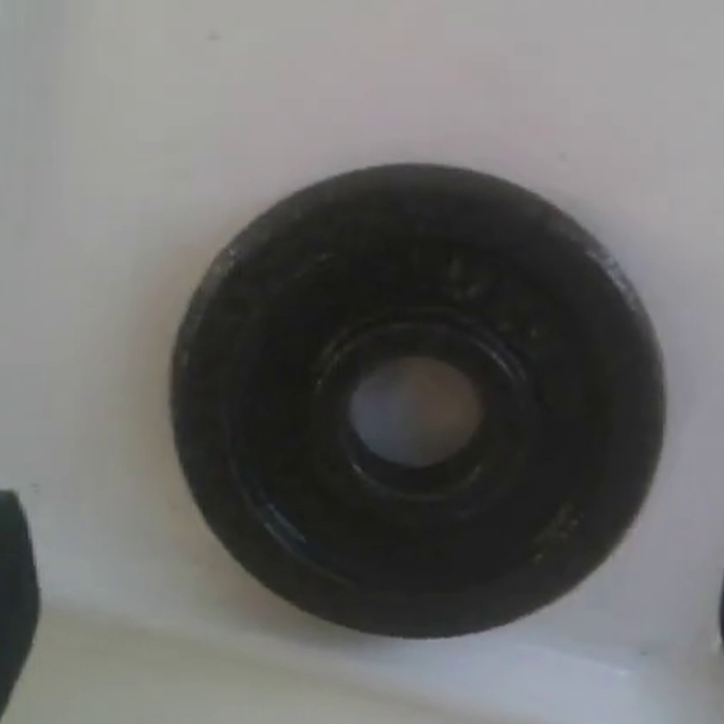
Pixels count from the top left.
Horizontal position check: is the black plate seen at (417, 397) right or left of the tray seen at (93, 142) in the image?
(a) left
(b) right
b
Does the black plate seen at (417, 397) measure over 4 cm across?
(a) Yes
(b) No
a
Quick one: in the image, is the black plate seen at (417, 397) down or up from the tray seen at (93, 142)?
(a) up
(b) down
b
